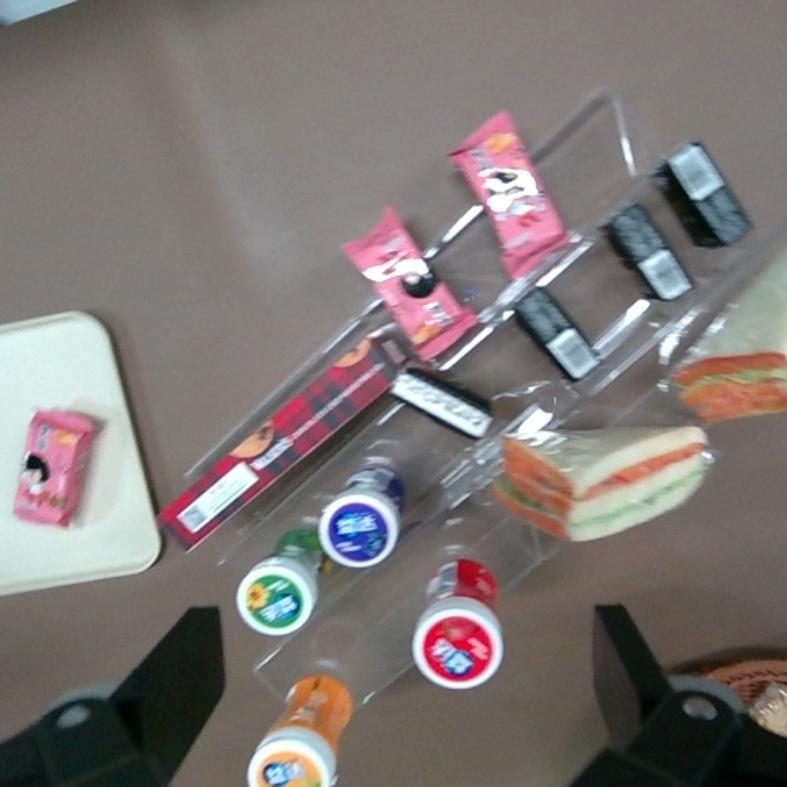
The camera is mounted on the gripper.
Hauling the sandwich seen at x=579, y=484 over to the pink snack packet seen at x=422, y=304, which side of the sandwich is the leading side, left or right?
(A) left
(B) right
A
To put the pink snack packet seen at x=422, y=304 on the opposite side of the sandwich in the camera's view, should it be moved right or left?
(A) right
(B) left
A
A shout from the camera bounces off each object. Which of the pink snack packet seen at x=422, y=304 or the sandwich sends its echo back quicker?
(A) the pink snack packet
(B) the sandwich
B
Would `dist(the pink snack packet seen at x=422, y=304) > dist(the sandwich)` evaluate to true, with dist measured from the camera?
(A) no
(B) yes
B
